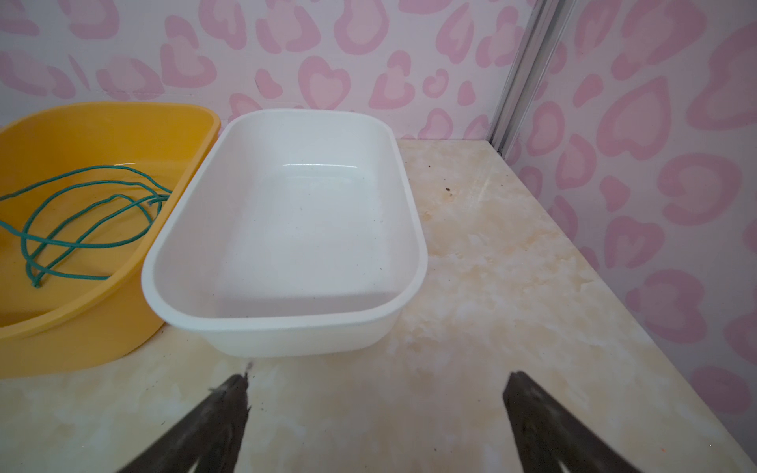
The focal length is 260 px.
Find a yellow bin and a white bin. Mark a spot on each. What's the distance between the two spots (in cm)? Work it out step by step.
Yellow bin: at (72, 324), depth ~ 12.9 cm
White bin: at (288, 258), depth ~ 23.4 cm
Difference in the image plane ~ 7.4 cm
Depth difference = 23.4 - 12.9 = 10.5 cm
Straight-line distance = sqrt(difference in the image plane**2 + depth difference**2) = sqrt(7.4**2 + 10.5**2) = 12.8 cm
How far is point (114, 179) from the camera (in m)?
0.281
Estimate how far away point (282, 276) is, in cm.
22.2
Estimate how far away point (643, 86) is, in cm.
26.9
